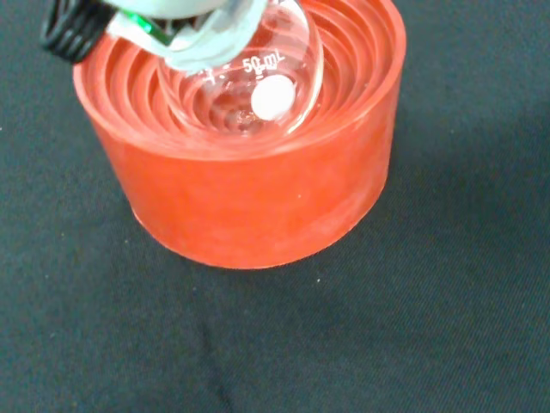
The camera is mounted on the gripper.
| camera-to-spot at pixel column 199, row 36 distance | 0.122 metres |
| the spot at pixel column 199, row 36 to the spot at pixel column 194, row 273 straight line | 0.073 metres |
| the spot at pixel column 336, row 130 to the spot at pixel column 349, row 159 straight line | 0.013 metres |
| camera depth of the spot at pixel column 336, row 130 | 0.128 metres |
| nearer item, the spot at pixel column 194, row 273 vs the spot at pixel column 38, row 31 | The spot at pixel column 194, row 273 |
